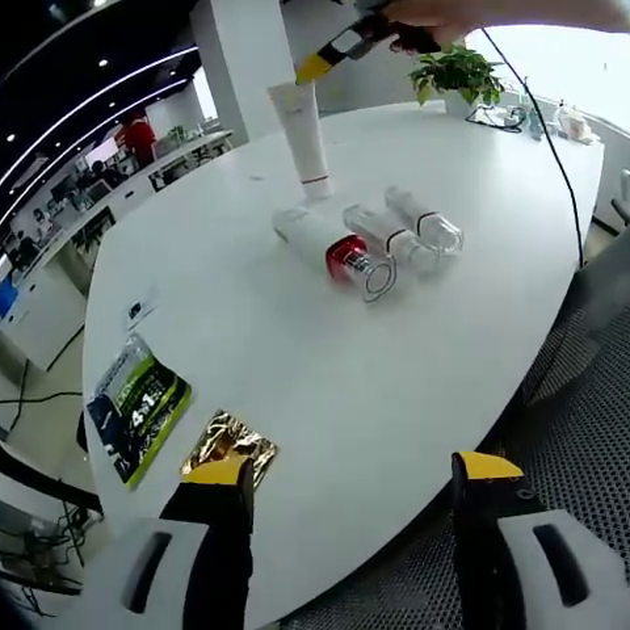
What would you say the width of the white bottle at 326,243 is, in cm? 4.3 cm wide.
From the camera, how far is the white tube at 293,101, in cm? 26.1 cm.
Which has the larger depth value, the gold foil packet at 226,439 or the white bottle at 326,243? The white bottle, by depth.
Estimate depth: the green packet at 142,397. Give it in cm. It's roughly 20.5 cm from the lens.
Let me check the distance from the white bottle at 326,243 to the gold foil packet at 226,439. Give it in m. approx 0.180 m
